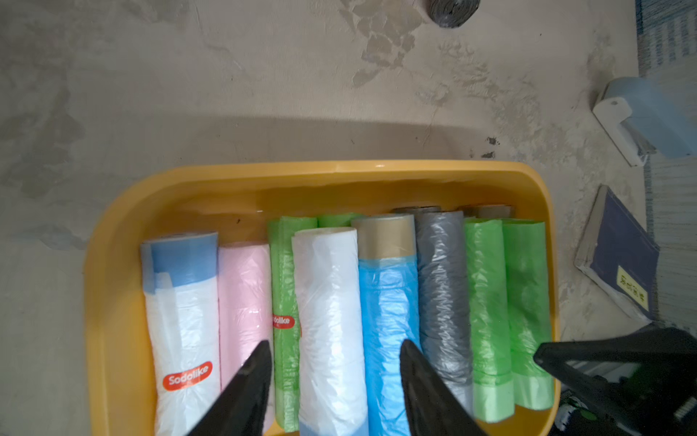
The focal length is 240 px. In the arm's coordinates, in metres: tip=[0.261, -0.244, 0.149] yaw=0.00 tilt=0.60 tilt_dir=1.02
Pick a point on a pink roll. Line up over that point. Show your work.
Pink roll: pixel (242, 295)
Where the gripper would land: (304, 302)
Offset right in the image ~ -0.036 m
Offset up in the image ~ -0.002 m
Image right, in the arm's axes = (cos(yaw), sin(yaw)) = (cos(0.00), sin(0.00)) = (1.000, 0.000)
Image up, in the arm's axes = (-sin(yaw), cos(yaw)) = (0.000, 1.000)
Move = offset right * image right + offset up * image up = -0.036 * (1.000, 0.000) + (-0.002) * (0.000, 1.000) = (-0.036, -0.002) m
Goal = tip + move = (0.261, -0.244) + (-0.036, -0.002) = (0.225, -0.246) m
Distance to move = sqrt((-0.036)**2 + (-0.002)**2) = 0.036 m
Lined up before the move (within 0.02 m)? 0.036 >= 0.02, so no
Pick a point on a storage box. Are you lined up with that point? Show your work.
Storage box: pixel (320, 166)
Where the gripper would land: (304, 302)
Offset right in the image ~ 0.010 m
Offset up in the image ~ 0.080 m
Image right, in the arm's axes = (cos(yaw), sin(yaw)) = (cos(0.00), sin(0.00)) = (1.000, 0.000)
Image up, in the arm's axes = (-sin(yaw), cos(yaw)) = (0.000, 1.000)
Move = offset right * image right + offset up * image up = 0.010 * (1.000, 0.000) + 0.080 * (0.000, 1.000) = (0.010, 0.080) m
Goal = tip + move = (0.261, -0.244) + (0.010, 0.080) = (0.271, -0.164) m
Distance to move = sqrt(0.010**2 + 0.080**2) = 0.081 m
Lined up (within 0.02 m)? 0.081 >= 0.02, so no
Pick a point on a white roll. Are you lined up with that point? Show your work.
White roll: pixel (327, 320)
Where the gripper would land: (304, 302)
Offset right in the image ~ 0.013 m
Offset up in the image ~ -0.010 m
Image right, in the arm's axes = (cos(yaw), sin(yaw)) = (cos(0.00), sin(0.00)) = (1.000, 0.000)
Image up, in the arm's axes = (-sin(yaw), cos(yaw)) = (0.000, 1.000)
Move = offset right * image right + offset up * image up = 0.013 * (1.000, 0.000) + (-0.010) * (0.000, 1.000) = (0.013, -0.010) m
Goal = tip + move = (0.261, -0.244) + (0.013, -0.010) = (0.274, -0.254) m
Distance to move = sqrt(0.013**2 + (-0.010)**2) = 0.016 m
Lined up (within 0.02 m)? 0.016 < 0.02, so yes
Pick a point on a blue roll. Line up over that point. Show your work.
Blue roll: pixel (389, 309)
Where the gripper would land: (304, 302)
Offset right in the image ~ 0.056 m
Offset up in the image ~ -0.008 m
Image right, in the arm's axes = (cos(yaw), sin(yaw)) = (cos(0.00), sin(0.00)) = (1.000, 0.000)
Image up, in the arm's axes = (-sin(yaw), cos(yaw)) = (0.000, 1.000)
Move = offset right * image right + offset up * image up = 0.056 * (1.000, 0.000) + (-0.008) * (0.000, 1.000) = (0.056, -0.008) m
Goal = tip + move = (0.261, -0.244) + (0.056, -0.008) = (0.317, -0.252) m
Distance to move = sqrt(0.056**2 + (-0.008)**2) = 0.057 m
Lined up before the move (within 0.02 m)? 0.057 >= 0.02, so no
